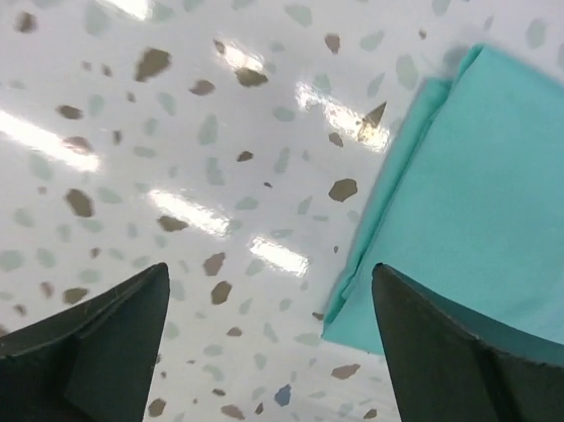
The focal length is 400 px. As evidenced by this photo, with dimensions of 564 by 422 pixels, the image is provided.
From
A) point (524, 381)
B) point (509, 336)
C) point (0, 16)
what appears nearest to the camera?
point (524, 381)

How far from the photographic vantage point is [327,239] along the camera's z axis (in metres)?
0.272

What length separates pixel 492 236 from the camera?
25.4cm

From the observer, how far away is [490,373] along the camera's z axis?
7.0 cm

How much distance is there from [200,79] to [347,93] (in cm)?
8.9

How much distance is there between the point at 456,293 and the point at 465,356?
20.2 centimetres

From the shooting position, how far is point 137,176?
0.840 ft

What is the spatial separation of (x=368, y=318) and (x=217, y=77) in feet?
0.594

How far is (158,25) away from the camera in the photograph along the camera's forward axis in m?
0.230

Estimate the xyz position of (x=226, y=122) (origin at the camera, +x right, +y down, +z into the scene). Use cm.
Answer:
(-3.5, -5.4, 24.8)

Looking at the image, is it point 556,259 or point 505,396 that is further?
point 556,259

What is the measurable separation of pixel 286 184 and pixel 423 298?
161 mm

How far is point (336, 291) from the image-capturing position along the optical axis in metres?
0.281

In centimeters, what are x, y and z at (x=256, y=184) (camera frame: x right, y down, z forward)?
(-1.7, -1.7, 26.0)

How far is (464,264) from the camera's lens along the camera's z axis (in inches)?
10.16

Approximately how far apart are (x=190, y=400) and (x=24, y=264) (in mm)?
162

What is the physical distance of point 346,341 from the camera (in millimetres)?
273

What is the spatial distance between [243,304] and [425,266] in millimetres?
128

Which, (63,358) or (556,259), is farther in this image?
(556,259)

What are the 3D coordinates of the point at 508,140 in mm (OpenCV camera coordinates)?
(134, -42, 238)

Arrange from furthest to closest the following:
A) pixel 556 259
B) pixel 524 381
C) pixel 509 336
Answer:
pixel 556 259, pixel 509 336, pixel 524 381

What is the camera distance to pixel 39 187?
25.6cm

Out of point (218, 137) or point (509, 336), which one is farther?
point (218, 137)
